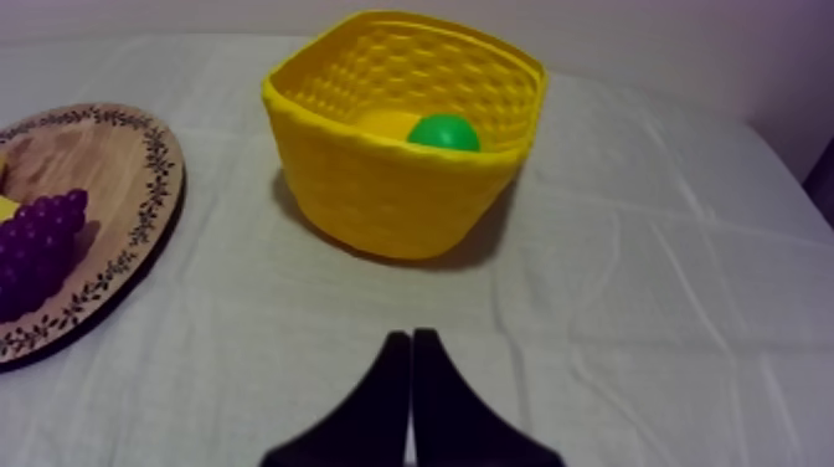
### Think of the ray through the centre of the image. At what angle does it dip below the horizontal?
Around 45°

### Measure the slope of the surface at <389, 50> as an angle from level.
Around 84°

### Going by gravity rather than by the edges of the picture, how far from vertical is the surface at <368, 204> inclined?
Around 6°

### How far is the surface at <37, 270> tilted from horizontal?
Around 72°

